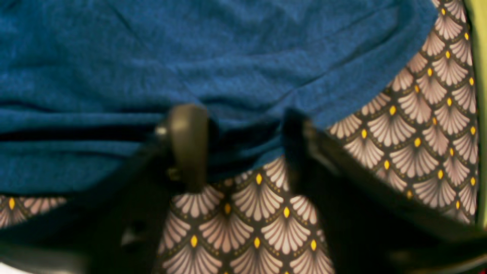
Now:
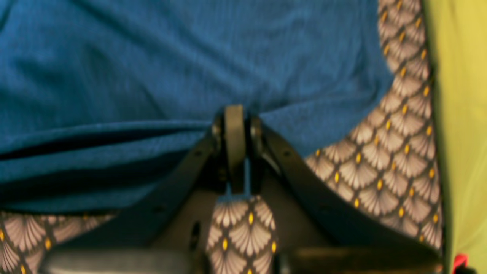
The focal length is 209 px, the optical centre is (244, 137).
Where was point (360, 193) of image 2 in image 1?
[391, 152]
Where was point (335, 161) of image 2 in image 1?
[363, 116]
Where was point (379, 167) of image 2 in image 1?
[419, 121]
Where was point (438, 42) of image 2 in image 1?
out of view
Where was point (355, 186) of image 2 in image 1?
[386, 143]
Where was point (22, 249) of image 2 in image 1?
out of view
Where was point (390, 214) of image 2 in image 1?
[428, 176]
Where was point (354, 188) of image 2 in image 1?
[386, 145]
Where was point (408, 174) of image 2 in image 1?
[450, 130]
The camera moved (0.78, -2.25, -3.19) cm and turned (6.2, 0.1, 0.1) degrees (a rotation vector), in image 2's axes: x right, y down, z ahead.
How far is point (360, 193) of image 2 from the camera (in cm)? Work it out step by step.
In image 1: (391, 152)
Lens distortion: small
Without the rotation = (391, 152) rotated by (-6.2, -0.1, -0.1) degrees = (393, 175)
Shift in x = 393 − 360 = 33 px
Pixels from centre = 393 − 244 = 149 px
Depth = (focal length × move right − pixels from centre × move ahead) ÷ shift = (209 × 0.78 − 149 × (-3.19)) ÷ 33 = (163.02 − (-475.31)) ÷ 33 = 638.33 ÷ 33 = 19.3 cm
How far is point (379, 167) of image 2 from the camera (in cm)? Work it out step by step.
In image 1: (419, 121)
Lens distortion: small
Without the rotation = (419, 121) rotated by (-6.2, -0.1, -0.1) degrees = (418, 143)
Shift in x = 418 − 379 = 39 px
Pixels from centre = 418 − 244 = 174 px
Depth = (focal length × move right − pixels from centre × move ahead) ÷ shift = (209 × 0.78 − 174 × (-3.19)) ÷ 39 = (163.02 − (-555.06)) ÷ 39 = 718.08 ÷ 39 = 18.4 cm
